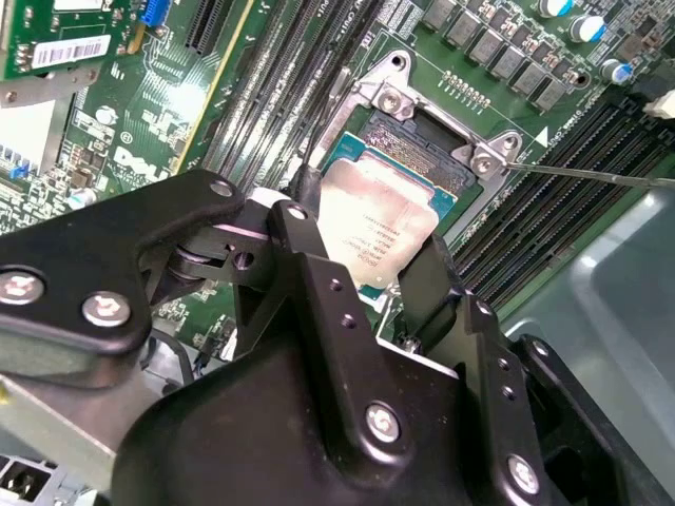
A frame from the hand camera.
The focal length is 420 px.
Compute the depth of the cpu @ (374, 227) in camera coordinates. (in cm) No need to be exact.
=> 15 cm.
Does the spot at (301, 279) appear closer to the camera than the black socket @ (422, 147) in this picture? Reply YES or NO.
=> YES
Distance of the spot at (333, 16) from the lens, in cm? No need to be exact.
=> Roughly 15 cm from the viewpoint.
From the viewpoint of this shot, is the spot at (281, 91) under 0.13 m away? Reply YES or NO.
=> NO
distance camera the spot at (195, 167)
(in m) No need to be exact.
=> About 0.17 m from the camera.
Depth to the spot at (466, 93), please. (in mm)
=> Depth: 162 mm.
